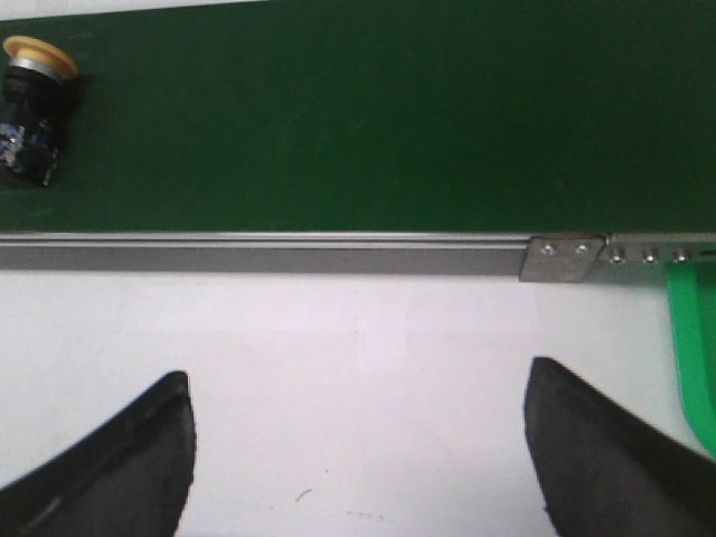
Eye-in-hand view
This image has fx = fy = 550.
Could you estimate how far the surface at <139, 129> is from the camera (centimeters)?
Maybe 32.6 cm.

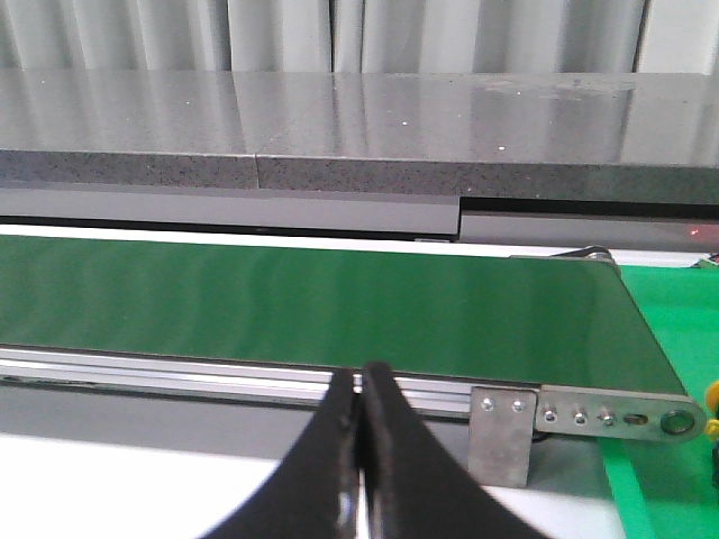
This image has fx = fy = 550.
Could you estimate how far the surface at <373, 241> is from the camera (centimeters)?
Maybe 62.2 cm.

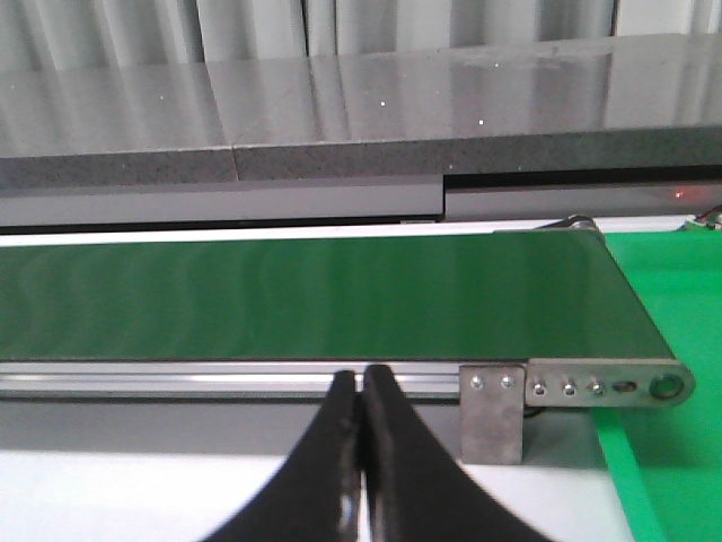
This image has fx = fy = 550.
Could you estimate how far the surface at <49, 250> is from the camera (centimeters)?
Maybe 45.5 cm.

